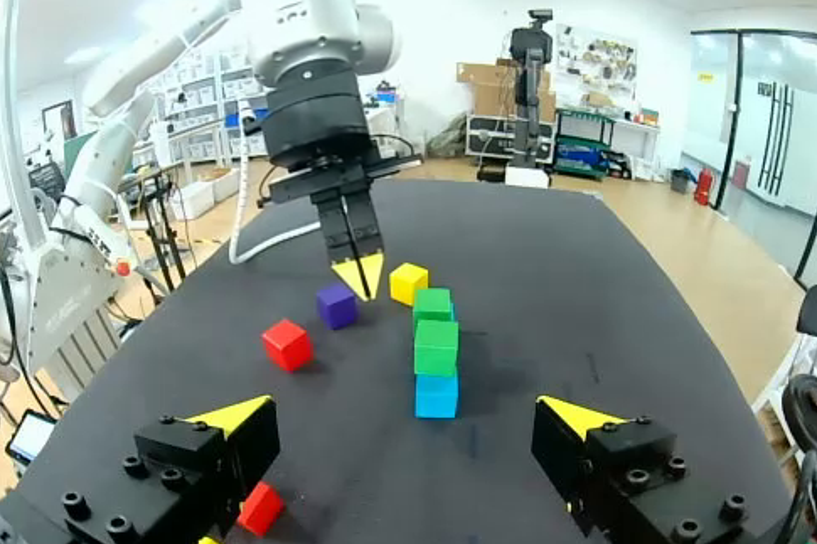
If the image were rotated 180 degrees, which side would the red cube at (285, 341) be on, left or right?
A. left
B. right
B
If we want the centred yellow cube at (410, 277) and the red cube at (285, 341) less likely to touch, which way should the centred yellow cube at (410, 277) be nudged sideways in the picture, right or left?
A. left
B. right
B
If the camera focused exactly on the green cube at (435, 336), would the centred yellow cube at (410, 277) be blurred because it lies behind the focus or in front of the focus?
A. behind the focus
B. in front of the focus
A
